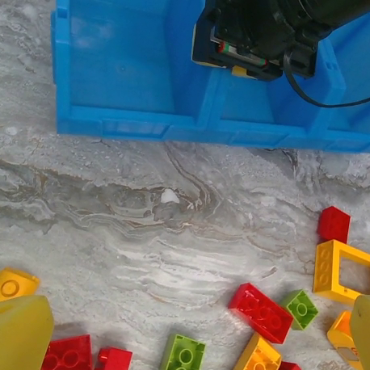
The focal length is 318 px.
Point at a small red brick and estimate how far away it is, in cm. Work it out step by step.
Location: (333, 224)
Edges: (333, 206), (333, 239)
Apparent size = 239 − 206 = 33 px
True size ≈ 4.4 cm
Depth = focal length × true size / apparent size = 318 × 4.4 / 33 = 42.4 cm
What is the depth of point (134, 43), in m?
0.393
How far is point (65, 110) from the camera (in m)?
0.265
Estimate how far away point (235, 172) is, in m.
0.410
